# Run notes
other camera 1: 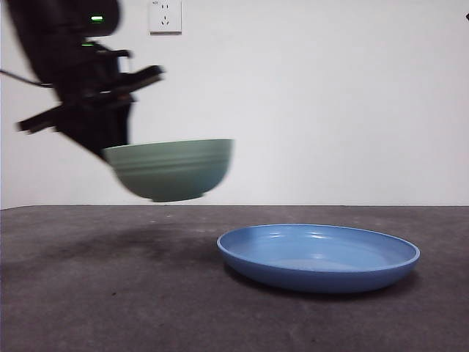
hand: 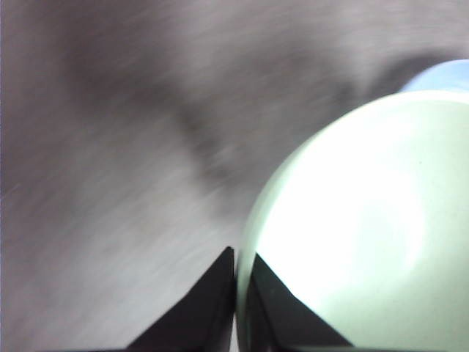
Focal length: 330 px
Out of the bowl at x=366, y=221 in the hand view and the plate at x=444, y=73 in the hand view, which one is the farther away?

The plate

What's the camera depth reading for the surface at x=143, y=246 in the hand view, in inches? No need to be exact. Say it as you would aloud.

Eight inches

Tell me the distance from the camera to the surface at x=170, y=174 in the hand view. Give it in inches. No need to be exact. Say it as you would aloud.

Eight inches

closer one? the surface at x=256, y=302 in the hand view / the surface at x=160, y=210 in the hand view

The surface at x=256, y=302 in the hand view

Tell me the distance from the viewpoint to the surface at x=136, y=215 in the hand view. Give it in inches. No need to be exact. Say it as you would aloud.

Eight inches

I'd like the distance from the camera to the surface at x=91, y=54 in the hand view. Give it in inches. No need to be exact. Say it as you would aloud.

Eight inches

